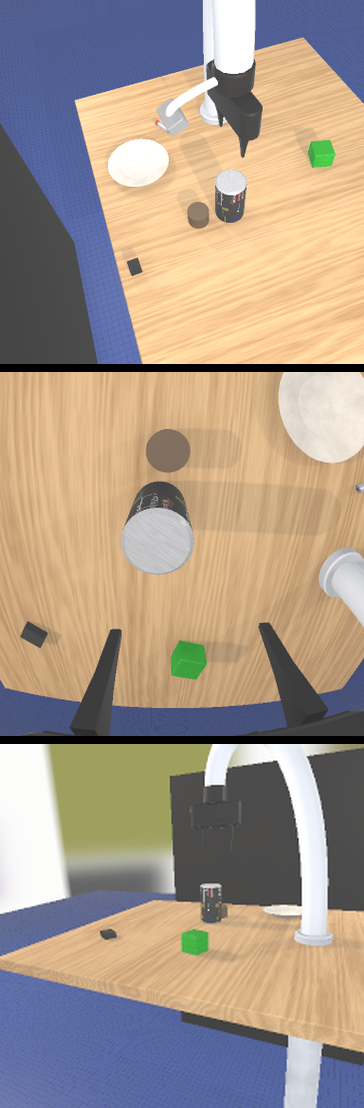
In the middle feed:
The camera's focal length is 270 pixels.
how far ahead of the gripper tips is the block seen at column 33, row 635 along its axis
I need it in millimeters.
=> ~204 mm.
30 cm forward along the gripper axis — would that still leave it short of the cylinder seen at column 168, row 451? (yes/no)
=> No.
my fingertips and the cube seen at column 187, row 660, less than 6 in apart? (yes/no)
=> No.
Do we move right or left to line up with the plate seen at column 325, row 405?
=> Right.
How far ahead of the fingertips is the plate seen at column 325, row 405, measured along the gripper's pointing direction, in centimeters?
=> ~21.7 cm.
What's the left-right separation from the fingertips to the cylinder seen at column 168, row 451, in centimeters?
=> Left: 1.2 cm.
